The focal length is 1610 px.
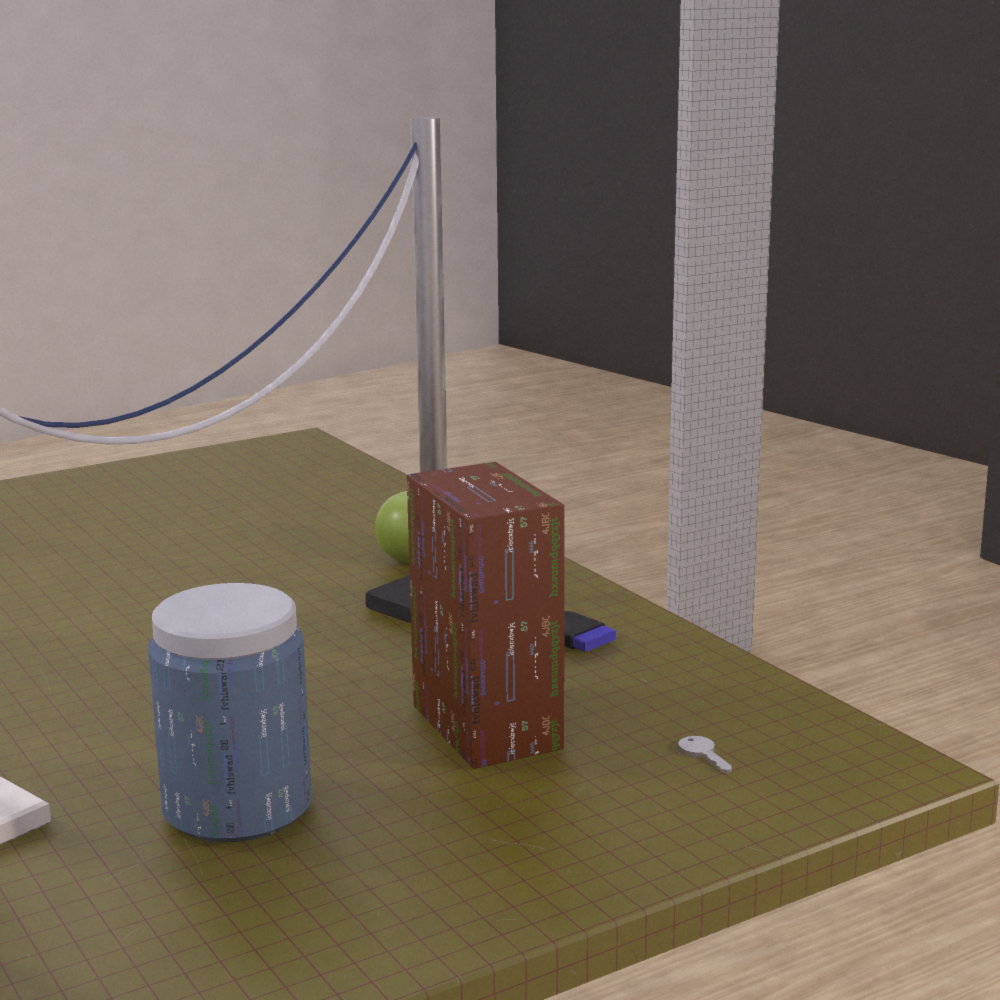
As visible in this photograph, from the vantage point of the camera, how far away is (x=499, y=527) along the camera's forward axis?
3.036 feet

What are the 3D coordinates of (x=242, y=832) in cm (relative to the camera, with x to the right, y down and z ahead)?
(-14.1, 18.2, 88.1)

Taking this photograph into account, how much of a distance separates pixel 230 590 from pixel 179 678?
0.07m

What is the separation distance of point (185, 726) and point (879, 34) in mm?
3257

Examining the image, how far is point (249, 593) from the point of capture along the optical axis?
0.90 metres

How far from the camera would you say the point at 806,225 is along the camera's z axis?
3.99 meters

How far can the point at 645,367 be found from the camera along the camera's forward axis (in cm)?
452.5

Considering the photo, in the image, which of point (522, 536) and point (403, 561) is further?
point (403, 561)

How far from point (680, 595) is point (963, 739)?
0.49 m

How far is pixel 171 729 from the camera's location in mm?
871

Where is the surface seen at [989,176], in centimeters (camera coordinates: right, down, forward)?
(108.5, -71.7, 357.0)

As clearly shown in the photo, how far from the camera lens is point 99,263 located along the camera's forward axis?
4.06 meters

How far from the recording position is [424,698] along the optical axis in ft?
3.37

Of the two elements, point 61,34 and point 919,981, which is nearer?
point 919,981

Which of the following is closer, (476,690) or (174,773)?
(174,773)

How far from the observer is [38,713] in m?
1.04

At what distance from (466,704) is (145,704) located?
0.23 meters
